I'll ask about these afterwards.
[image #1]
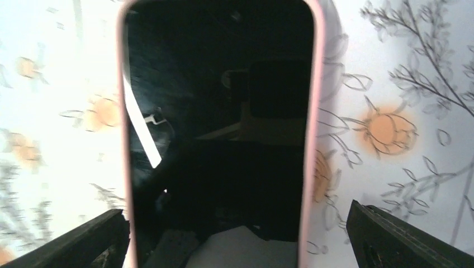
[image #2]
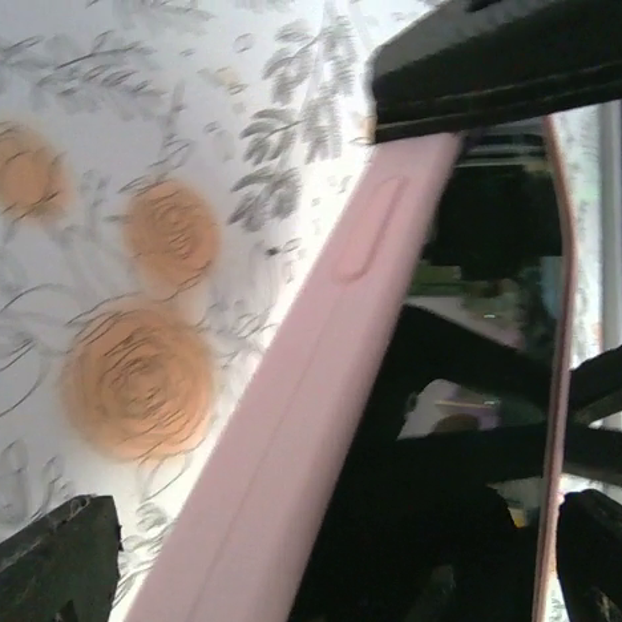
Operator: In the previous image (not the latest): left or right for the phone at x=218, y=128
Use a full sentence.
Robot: Relative to the end effector, the phone at x=218, y=128 falls on the left.
